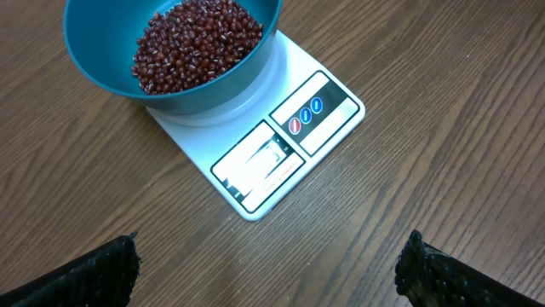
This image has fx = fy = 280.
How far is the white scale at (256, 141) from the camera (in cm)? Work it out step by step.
True size ≈ 15.2 cm
Edge pixels: (199, 169), (317, 60)
Apparent size = √((317 - 199)² + (169 - 60)²) = 161 px
Distance from the camera = focal length × true size / apparent size = 280 × 15.2 / 161 = 26.4 cm
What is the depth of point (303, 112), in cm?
25.7
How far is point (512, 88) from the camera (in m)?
0.265
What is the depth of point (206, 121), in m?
0.247
